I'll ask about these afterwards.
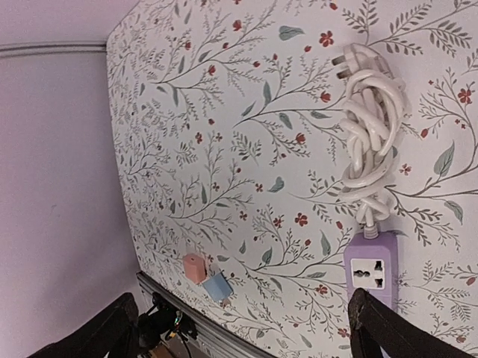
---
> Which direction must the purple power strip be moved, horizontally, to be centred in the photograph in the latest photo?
left
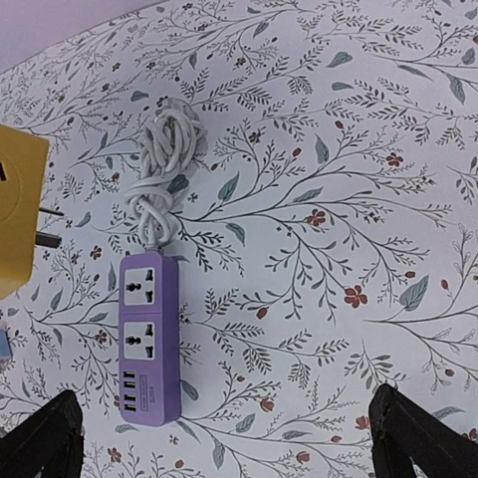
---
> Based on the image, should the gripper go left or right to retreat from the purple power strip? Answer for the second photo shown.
right
